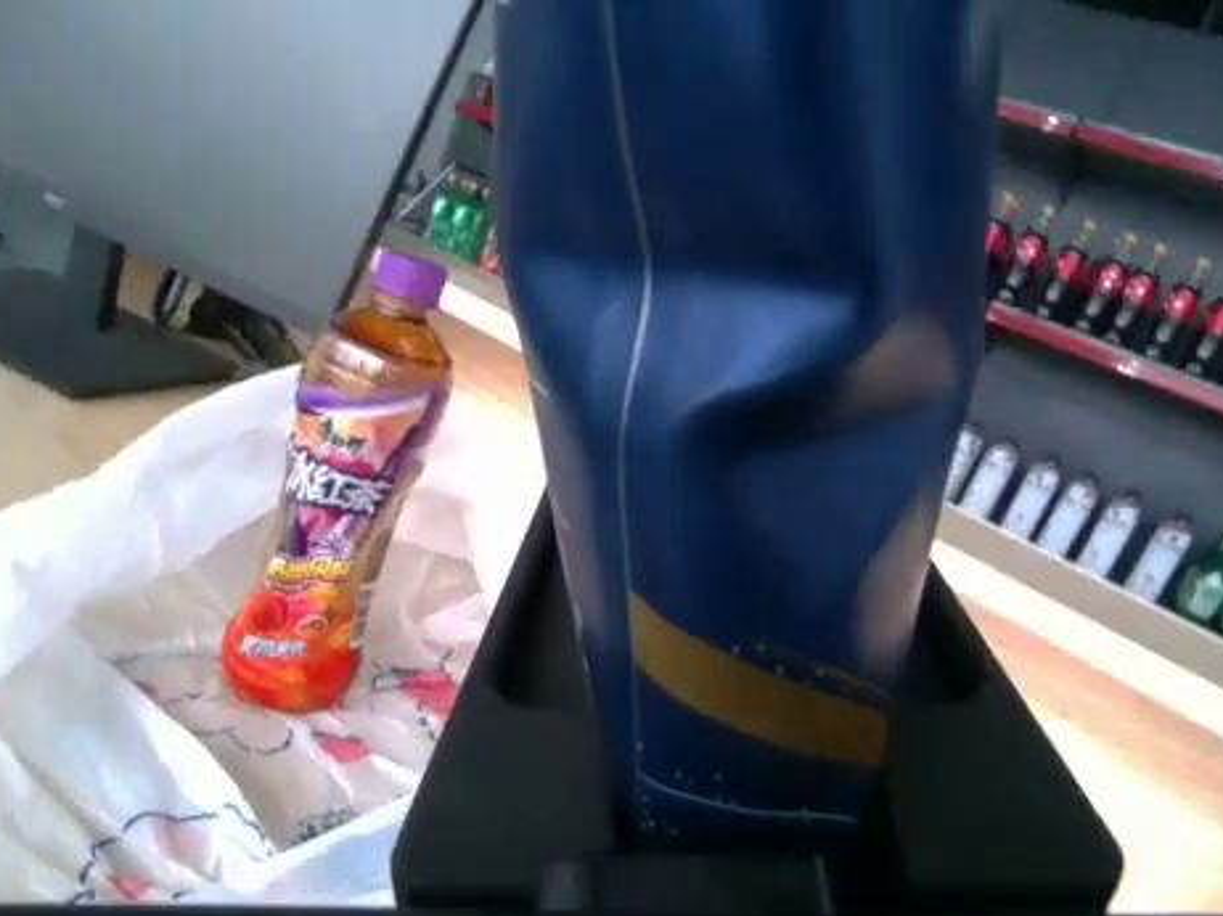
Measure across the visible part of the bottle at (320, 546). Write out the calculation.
Actual size ≈ 21.6 cm
Edges: (267, 707), (417, 258)
Size in the image = √((417 - 267)² + (707 - 258)²) = 473 px
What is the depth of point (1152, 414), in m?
1.568
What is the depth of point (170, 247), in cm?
67.9
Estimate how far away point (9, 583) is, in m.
0.339
